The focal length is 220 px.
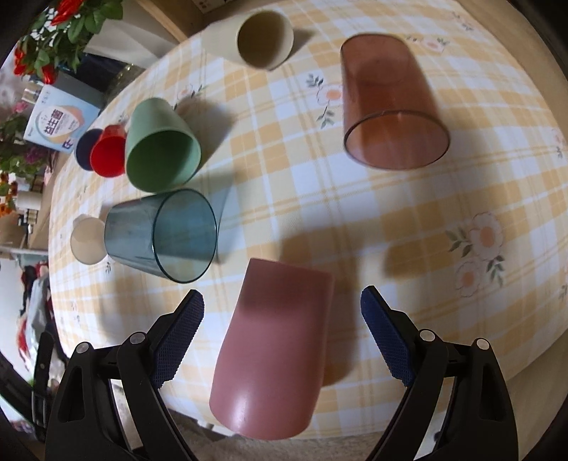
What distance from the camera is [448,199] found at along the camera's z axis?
128 millimetres

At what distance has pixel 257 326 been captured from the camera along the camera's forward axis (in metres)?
0.105

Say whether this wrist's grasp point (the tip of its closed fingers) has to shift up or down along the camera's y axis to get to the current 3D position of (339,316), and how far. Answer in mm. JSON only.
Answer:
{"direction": "down", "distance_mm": 22}

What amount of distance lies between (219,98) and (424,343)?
268 millimetres

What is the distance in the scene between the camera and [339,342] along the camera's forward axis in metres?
0.144

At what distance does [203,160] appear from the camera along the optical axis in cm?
19.7

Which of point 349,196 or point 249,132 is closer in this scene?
point 349,196

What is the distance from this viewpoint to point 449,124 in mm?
129

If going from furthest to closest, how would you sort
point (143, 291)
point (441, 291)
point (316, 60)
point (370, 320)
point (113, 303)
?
point (113, 303), point (143, 291), point (316, 60), point (441, 291), point (370, 320)

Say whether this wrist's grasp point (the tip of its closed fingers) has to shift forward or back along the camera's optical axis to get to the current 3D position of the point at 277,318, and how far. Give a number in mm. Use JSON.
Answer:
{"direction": "back", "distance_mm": 25}

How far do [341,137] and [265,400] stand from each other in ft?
0.611

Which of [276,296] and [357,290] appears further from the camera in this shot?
[357,290]

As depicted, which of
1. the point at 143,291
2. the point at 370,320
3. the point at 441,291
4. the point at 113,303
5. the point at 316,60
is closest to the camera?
the point at 370,320

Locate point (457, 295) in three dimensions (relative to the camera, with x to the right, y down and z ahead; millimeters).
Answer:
(132, 44, 119)

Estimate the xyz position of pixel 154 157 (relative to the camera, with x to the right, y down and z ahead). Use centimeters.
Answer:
(-13.0, -8.1, 19.0)

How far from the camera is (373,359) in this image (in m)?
0.134

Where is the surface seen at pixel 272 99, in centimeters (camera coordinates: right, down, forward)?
(-0.7, -13.0, 18.1)

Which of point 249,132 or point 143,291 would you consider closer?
point 249,132

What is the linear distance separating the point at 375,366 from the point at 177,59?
0.483 metres

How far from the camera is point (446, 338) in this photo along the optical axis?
0.385 feet

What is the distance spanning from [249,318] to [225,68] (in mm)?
275

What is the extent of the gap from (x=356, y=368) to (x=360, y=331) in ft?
0.105

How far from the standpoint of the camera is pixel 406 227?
13.8cm

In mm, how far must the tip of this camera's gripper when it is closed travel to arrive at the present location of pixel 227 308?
68

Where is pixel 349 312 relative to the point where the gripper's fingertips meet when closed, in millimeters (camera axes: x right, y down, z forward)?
(48, 19, 15)

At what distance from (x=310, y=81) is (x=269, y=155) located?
90mm

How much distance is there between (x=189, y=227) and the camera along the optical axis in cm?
16.3
